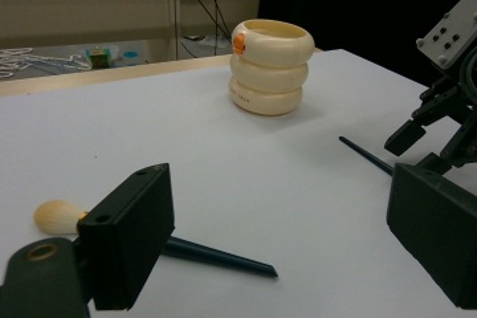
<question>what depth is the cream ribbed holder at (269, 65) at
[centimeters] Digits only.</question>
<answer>33.0</answer>
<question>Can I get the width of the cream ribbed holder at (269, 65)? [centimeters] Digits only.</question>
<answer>9.7</answer>
